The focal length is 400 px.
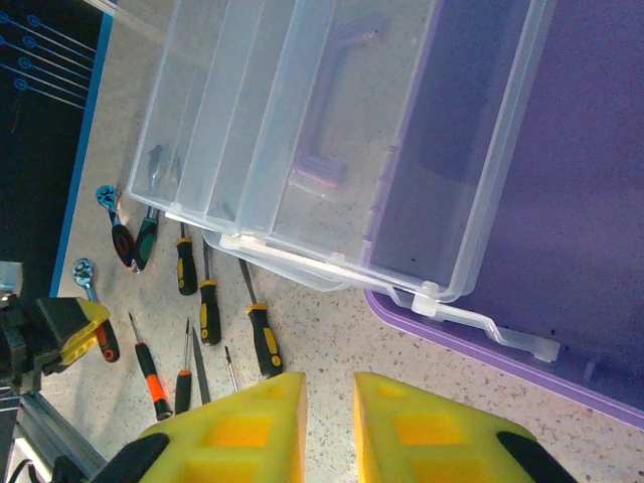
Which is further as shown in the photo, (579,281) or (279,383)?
(579,281)

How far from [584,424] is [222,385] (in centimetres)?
27.4

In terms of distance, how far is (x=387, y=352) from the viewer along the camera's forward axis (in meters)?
0.256

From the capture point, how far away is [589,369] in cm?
14.0

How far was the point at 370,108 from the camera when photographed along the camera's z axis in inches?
11.56

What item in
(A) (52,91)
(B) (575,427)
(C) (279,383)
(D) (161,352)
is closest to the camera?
(C) (279,383)

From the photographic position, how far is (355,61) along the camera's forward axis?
1.016ft

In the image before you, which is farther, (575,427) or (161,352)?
(161,352)

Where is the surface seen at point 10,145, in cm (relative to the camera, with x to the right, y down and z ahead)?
(-51.3, -16.4, 63.9)

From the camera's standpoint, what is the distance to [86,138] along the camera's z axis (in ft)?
2.290

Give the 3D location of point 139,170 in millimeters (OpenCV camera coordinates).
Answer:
(-114, -46, 243)

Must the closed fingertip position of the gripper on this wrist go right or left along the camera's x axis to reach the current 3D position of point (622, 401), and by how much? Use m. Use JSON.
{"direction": "right", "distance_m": 0.096}

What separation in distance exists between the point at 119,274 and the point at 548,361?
1.662 feet

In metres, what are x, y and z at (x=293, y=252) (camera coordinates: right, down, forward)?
(-0.015, 0.003, 0.190)

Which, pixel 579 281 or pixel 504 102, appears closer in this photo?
pixel 504 102

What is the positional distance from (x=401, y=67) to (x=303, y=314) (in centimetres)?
19.6

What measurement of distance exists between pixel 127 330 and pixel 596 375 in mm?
477

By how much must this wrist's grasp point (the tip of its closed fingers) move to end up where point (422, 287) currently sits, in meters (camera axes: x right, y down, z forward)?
(0.035, -0.019, 0.054)

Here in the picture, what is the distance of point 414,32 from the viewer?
279 mm

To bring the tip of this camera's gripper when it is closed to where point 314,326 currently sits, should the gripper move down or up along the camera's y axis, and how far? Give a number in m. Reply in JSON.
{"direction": "down", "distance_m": 0.026}

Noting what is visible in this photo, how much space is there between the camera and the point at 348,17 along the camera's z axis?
0.321m

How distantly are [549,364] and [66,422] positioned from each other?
0.638 m

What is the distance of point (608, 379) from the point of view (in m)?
0.149

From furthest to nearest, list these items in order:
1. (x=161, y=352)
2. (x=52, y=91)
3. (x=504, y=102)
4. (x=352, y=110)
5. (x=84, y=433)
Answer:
(x=52, y=91) > (x=84, y=433) > (x=161, y=352) > (x=352, y=110) > (x=504, y=102)

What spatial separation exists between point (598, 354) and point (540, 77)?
151 mm

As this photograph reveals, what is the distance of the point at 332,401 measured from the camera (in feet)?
0.909

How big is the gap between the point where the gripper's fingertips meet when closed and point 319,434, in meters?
0.212
